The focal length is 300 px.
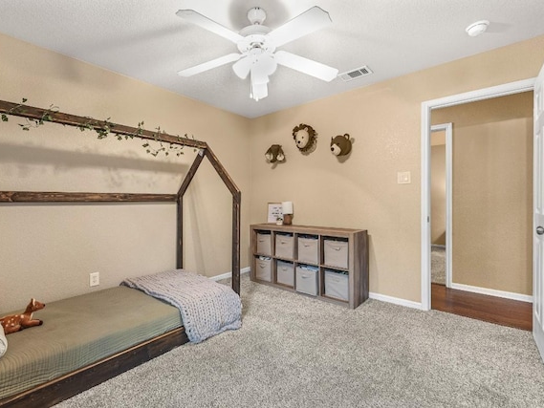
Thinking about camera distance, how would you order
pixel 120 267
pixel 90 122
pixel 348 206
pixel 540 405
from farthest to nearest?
pixel 348 206 > pixel 120 267 > pixel 90 122 > pixel 540 405

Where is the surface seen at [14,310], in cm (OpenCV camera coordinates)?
(-202, 83, 225)

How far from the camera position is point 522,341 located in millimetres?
2352

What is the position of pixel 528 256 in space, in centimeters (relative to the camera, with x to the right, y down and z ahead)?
(278, 57, 333)

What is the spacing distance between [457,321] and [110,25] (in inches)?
148

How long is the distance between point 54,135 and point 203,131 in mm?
1673

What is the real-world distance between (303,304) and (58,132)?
2.84 metres

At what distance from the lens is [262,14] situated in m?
1.95

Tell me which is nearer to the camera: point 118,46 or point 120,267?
point 118,46

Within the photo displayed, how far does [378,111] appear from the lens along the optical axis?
3283 millimetres

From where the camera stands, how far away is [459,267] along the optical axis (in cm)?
380

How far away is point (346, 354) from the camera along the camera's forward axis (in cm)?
214

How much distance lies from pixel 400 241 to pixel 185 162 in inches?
102

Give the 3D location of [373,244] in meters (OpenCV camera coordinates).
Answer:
(1.12, 0.45, 3.33)

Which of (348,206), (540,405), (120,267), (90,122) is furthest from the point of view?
(348,206)

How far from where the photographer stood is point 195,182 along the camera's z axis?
12.1 ft

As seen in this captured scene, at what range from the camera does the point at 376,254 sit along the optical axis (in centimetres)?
332

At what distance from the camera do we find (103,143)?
2.83 metres

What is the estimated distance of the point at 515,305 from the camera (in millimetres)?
3195

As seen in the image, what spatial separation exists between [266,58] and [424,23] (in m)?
1.20

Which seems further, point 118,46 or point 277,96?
point 277,96

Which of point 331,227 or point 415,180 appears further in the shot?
point 331,227

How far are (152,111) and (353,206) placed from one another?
2.51m
